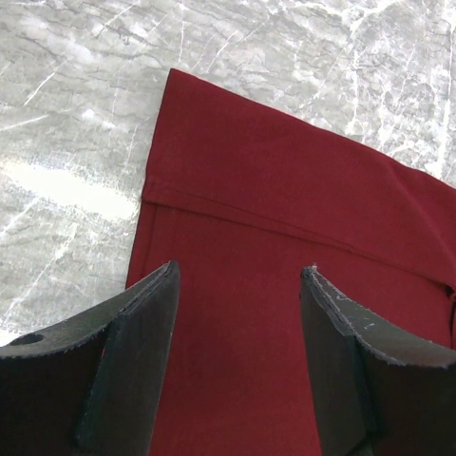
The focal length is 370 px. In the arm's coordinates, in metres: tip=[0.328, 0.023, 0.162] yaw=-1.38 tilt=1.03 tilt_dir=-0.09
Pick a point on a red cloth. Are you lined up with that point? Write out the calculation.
Red cloth: at (257, 195)
Spot straight below the gripper: (167, 268)
Offset right in the image ≈ 0.072 m
Offset up in the image ≈ 0.061 m
Image right, in the arm's axes = (cos(yaw), sin(yaw)) = (cos(-1.38), sin(-1.38)) = (0.190, -0.982)
Image up, in the arm's axes = (-sin(yaw), cos(yaw)) = (0.982, 0.190)
Move = offset right × image right + offset up × image up = 0.072 × (0.190, -0.982) + 0.061 × (0.982, 0.190) = (0.074, -0.059) m
New position = tip + move = (0.328, 0.023) + (0.074, -0.059) = (0.402, -0.036) m
Distance to move = √(0.074² + (-0.059)²) = 0.095 m
Lined up (within 0.02 m)? 0.095 ≥ 0.02, so no
